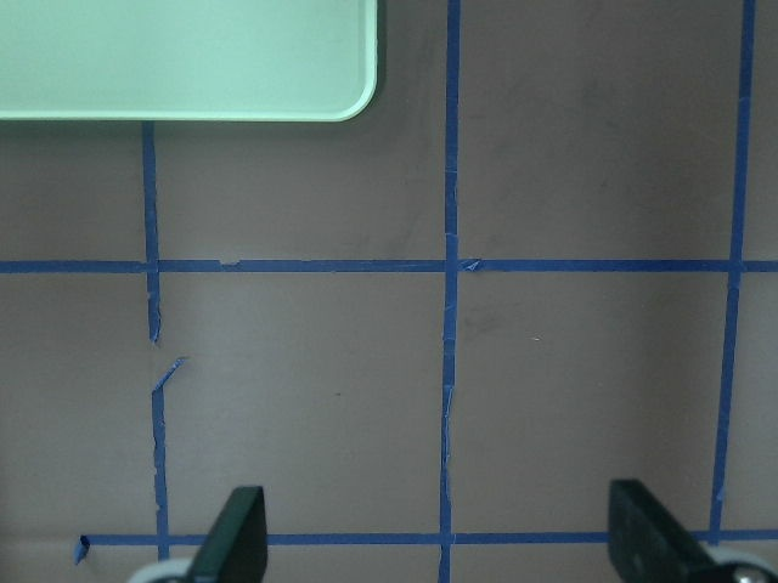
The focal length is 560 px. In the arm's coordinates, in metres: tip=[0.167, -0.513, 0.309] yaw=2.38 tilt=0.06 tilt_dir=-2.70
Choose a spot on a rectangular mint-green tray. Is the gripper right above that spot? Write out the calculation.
Rectangular mint-green tray: at (79, 60)
Where the gripper would land: (401, 347)
Error right in the image ≈ -0.243 m
Error up in the image ≈ 0.231 m
Image right, in the arm's axes = (cos(yaw), sin(yaw)) = (cos(2.38), sin(2.38)) = (-0.724, 0.690)
Image up, in the arm's axes = (-sin(yaw), cos(yaw)) = (-0.690, -0.724)
Move = error right × image right + error up × image up = -0.243 × (-0.724, 0.690) + 0.231 × (-0.690, -0.724) = (0.017, -0.335) m
Target = tip + move = (0.167, -0.513) + (0.017, -0.335) = (0.184, -0.848) m
Length of the move = √(0.017² + (-0.335)²) = 0.335 m
Lined up (within 0.02 m)? 0.335 ≥ 0.02, so no
